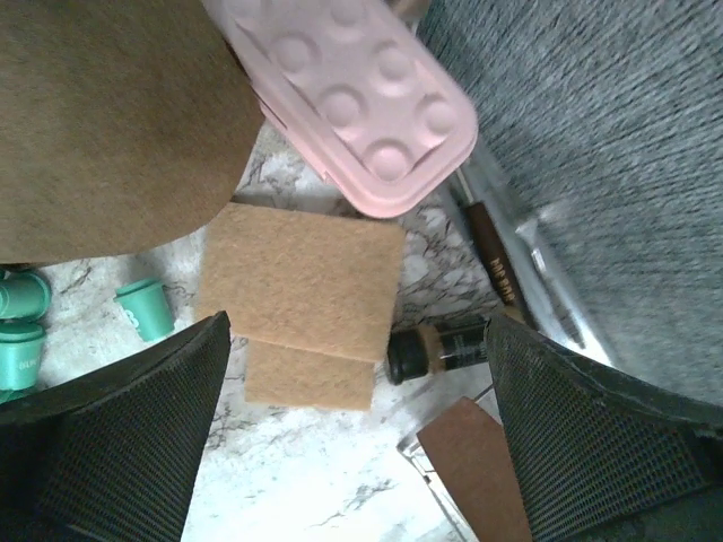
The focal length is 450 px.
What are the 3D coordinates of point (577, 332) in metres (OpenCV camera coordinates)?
(0.205, 0.057, 0.424)

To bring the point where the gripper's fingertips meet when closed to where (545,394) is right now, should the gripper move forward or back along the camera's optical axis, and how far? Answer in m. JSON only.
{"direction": "back", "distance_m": 0.047}

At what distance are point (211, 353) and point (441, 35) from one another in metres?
0.349

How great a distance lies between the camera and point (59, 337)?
1.111 ft

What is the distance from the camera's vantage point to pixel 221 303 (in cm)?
33.4

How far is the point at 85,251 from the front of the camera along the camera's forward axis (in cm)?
28.9

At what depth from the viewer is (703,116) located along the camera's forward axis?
215 millimetres

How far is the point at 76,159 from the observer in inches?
9.10

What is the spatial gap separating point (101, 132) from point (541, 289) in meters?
0.369

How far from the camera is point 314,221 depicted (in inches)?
13.17

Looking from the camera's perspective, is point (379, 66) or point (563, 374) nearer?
point (563, 374)

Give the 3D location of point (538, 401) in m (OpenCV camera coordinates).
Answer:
(0.042, 0.031, 0.106)

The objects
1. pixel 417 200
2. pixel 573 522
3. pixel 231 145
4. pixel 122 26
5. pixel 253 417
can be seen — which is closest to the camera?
pixel 573 522

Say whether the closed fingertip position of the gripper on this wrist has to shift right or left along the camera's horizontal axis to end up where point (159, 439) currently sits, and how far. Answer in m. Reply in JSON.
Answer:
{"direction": "left", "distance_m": 0.040}

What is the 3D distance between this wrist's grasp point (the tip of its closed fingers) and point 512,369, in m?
0.054

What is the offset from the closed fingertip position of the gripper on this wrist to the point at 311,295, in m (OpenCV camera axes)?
(-0.034, -0.002, 0.184)

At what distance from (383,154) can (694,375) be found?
0.292 m

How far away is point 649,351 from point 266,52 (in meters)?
0.381

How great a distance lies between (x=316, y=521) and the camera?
0.355 meters

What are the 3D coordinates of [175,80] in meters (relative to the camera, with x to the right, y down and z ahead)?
(-0.109, -0.112, 0.255)

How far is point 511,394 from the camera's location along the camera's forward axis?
125 millimetres

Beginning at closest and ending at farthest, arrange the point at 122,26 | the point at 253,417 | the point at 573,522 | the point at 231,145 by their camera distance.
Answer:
the point at 573,522
the point at 122,26
the point at 231,145
the point at 253,417

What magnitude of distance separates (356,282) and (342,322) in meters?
0.031

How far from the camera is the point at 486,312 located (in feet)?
1.183

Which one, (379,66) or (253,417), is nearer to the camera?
(379,66)

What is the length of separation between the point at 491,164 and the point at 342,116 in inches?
7.06
